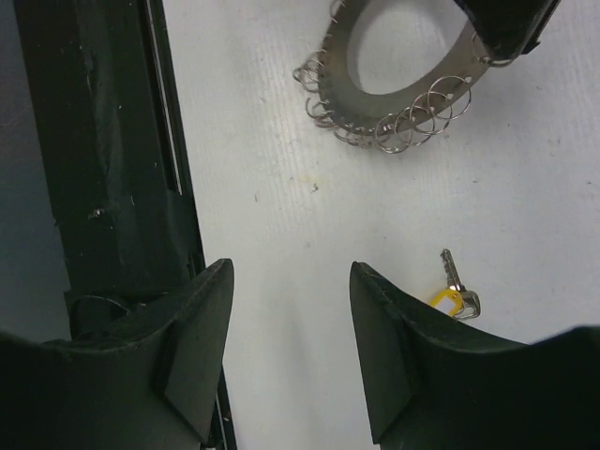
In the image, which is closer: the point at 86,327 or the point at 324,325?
the point at 324,325

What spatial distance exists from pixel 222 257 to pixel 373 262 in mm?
127

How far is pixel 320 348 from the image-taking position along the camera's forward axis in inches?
11.72

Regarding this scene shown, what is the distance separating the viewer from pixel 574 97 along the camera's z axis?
23.8cm

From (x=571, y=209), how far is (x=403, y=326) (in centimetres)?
22.9

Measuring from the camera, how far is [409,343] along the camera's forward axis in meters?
0.074

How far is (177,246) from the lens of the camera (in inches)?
12.91

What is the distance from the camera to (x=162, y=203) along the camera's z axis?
329mm

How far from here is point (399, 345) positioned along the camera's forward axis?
0.259 feet

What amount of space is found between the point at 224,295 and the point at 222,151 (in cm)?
20.0

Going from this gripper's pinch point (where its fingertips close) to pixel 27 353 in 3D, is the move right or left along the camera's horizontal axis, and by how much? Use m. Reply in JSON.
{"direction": "left", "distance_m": 0.026}

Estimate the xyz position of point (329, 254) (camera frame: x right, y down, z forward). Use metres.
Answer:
(0.025, 0.024, 0.290)

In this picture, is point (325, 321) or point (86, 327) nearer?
point (325, 321)

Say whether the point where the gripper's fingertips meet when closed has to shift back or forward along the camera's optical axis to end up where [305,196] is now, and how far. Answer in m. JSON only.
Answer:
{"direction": "forward", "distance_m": 0.143}

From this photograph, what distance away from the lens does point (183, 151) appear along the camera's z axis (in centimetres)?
32.1

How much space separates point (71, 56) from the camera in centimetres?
34.1

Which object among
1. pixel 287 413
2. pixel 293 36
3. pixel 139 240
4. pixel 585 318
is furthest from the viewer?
pixel 139 240

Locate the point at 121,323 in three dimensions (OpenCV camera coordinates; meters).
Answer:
(-0.040, 0.023, 0.084)

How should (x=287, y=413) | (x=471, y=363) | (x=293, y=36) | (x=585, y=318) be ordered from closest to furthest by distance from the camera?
(x=471, y=363) < (x=585, y=318) < (x=293, y=36) < (x=287, y=413)

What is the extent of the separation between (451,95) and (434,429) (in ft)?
0.616

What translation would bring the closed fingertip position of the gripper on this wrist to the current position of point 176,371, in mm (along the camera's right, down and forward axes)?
(-23, 13, -70)

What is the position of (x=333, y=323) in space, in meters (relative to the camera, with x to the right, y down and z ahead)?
(0.028, 0.080, 0.293)

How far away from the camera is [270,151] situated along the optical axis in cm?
29.7

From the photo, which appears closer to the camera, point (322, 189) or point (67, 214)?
point (322, 189)

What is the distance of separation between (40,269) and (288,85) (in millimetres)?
309

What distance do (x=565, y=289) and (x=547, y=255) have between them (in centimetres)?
2.6

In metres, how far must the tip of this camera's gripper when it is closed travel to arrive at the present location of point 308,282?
0.150
